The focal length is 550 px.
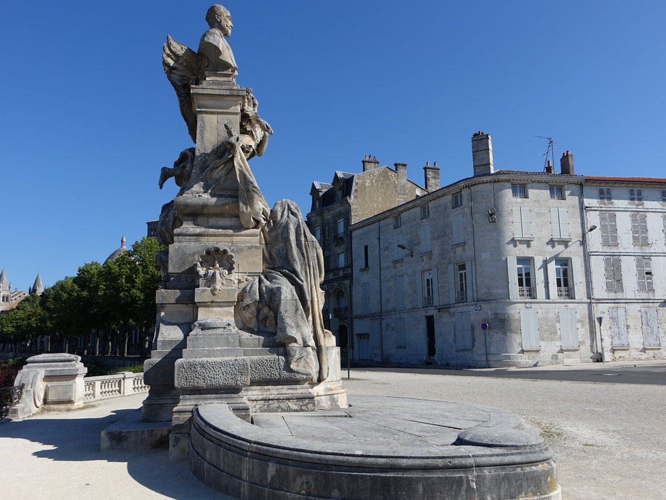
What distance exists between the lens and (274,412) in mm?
6158

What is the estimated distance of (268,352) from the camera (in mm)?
6346

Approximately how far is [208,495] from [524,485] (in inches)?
88.5

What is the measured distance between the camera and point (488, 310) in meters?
27.7

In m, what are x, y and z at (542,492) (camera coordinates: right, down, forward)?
(1.33, 1.54, 3.50)

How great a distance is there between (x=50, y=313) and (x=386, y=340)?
89.4 feet

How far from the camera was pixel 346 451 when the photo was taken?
3493 millimetres

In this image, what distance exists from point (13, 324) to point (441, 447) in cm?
7012

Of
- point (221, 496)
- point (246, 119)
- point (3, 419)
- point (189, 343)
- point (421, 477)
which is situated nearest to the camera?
point (421, 477)

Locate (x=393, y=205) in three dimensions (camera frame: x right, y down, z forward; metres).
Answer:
(4.40, -3.23, 40.33)

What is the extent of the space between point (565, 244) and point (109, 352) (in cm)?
4181

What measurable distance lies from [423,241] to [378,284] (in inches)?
205

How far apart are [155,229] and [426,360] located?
2486cm

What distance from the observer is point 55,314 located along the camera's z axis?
42.0 meters

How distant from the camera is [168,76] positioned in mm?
7829

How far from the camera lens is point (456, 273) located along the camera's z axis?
29955 millimetres

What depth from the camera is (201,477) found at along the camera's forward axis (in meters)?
4.48

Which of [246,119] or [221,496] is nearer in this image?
[221,496]

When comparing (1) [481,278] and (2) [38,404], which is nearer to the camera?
(2) [38,404]

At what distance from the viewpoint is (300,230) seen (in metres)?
7.14

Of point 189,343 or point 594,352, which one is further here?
point 594,352

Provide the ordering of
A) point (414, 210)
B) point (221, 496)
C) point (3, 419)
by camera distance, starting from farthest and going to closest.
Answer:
point (414, 210), point (3, 419), point (221, 496)

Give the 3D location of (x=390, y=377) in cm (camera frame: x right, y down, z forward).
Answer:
(215, 478, 2073)
